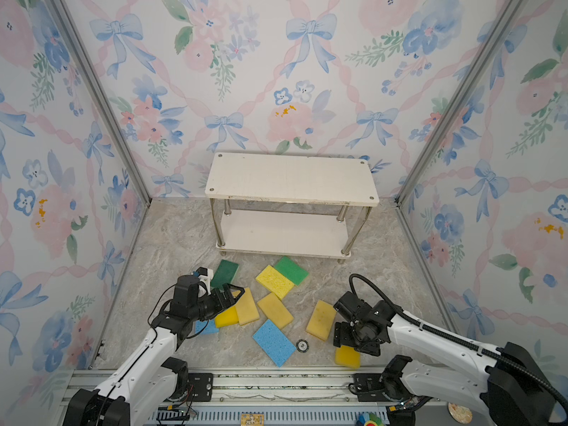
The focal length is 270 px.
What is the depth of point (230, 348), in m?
0.823
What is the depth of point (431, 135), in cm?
100.6
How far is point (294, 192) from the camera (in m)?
0.770
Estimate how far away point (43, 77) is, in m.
0.667
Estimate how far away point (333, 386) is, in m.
0.770
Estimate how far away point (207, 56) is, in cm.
81.9
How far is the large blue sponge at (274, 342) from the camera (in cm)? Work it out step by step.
Actual size ~ 12.4 cm
Edges: (259, 327), (289, 357)
Size in pixels = sqrt((289 - 259)**2 + (357 - 327)**2) = 42 px
Distance = focal length * actual size / size in pixels = 270 * 12.4 / 42 = 79.7 cm
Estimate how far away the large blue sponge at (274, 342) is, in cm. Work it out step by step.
Actual size ~ 8.6 cm
Edges: (264, 353), (285, 332)
Size in pixels = sqrt((285 - 264)**2 + (353 - 332)**2) = 30 px
Distance = focal length * actual size / size in pixels = 270 * 8.6 / 30 = 77.4 cm
